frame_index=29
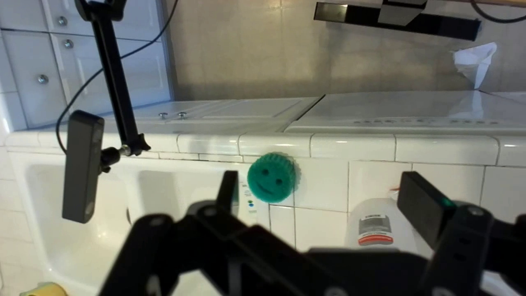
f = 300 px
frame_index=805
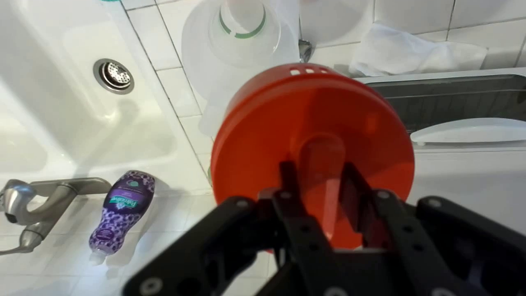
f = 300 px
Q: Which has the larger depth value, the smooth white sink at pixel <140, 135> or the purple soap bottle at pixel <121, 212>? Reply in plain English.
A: Out of the smooth white sink at pixel <140, 135> and the purple soap bottle at pixel <121, 212>, the one further from the camera is the smooth white sink.
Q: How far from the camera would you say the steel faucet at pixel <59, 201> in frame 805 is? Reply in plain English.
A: The z-distance from the camera to the steel faucet at pixel <59, 201> in frame 805 is 813 mm.
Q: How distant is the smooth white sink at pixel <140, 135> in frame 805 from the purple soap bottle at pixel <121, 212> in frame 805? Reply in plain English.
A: The distance from the purple soap bottle at pixel <121, 212> in frame 805 to the smooth white sink at pixel <140, 135> in frame 805 is 251 mm.
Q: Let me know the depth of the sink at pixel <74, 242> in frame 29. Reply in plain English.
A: From the lens, the sink at pixel <74, 242> in frame 29 is about 1148 mm away.
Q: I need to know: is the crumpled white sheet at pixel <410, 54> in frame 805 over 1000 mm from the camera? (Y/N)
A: N
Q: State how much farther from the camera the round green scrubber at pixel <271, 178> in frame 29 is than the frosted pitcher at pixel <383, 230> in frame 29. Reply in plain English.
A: From the viewpoint, the round green scrubber at pixel <271, 178> in frame 29 is farther than the frosted pitcher at pixel <383, 230> in frame 29 by approximately 136 mm.
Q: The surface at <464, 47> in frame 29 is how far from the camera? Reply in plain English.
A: The scene depth at the surface at <464, 47> in frame 29 is 1266 mm.
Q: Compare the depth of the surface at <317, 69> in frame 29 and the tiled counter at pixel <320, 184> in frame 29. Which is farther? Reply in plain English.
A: Ranking the surface at <317, 69> in frame 29 and the tiled counter at pixel <320, 184> in frame 29 by depth, the farther comes out as the surface at <317, 69> in frame 29.
